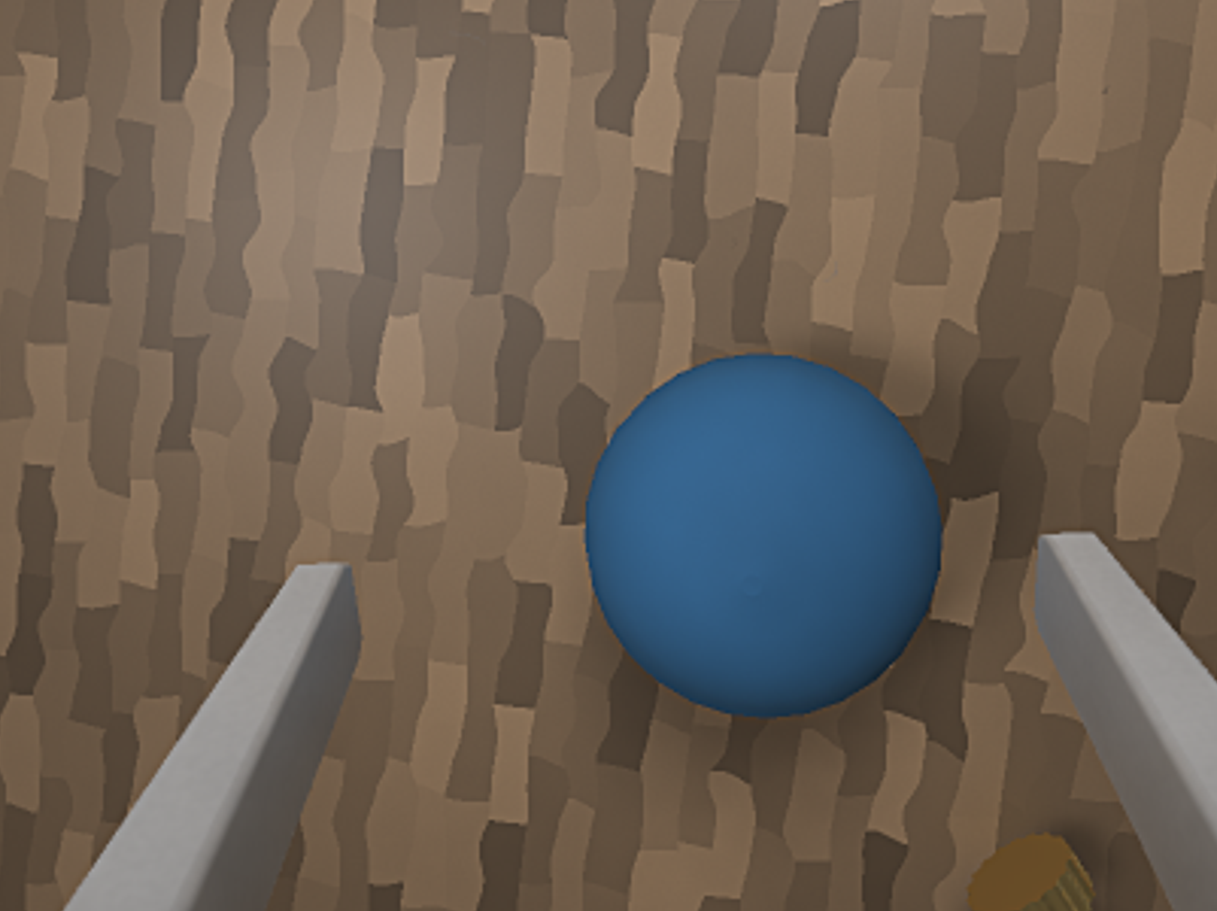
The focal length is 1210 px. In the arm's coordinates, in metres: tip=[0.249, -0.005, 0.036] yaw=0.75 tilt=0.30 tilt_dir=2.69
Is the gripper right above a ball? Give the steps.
Ball: at (763, 535)
Spot straight below the gripper: (740, 444)
Offset right in the image ≈ 0.003 m
Offset up in the image ≈ -0.014 m
Image right, in the arm's axes = (cos(yaw), sin(yaw)) = (cos(0.75), sin(0.75)) = (0.732, 0.682)
Image up, in the arm's axes = (-sin(yaw), cos(yaw)) = (-0.682, 0.732)
Move = offset right · image right + offset up · image up = 0.003 · (0.732, 0.682) + (-0.014) · (-0.682, 0.732) = (0.012, -0.008) m
New position = tip + move = (0.249, -0.005) + (0.012, -0.008) = (0.261, -0.013) m
Distance to move = √(0.012² + (-0.008)²) = 0.014 m
Lined up (within 0.02 m)? 0.014 < 0.02, so yes
